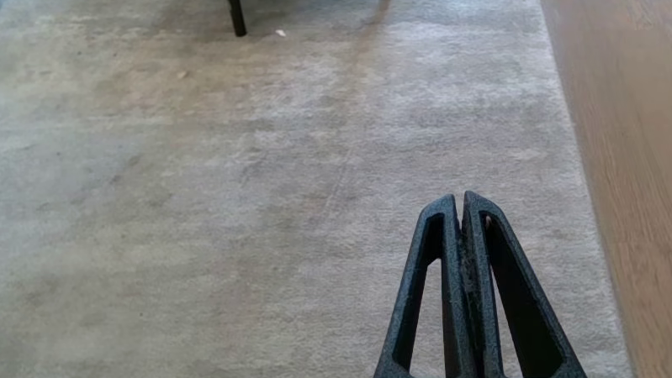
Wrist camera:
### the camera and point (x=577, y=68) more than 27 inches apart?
Yes.

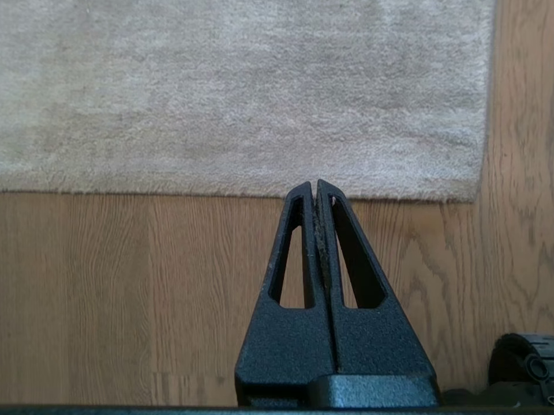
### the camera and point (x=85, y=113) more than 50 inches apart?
No.

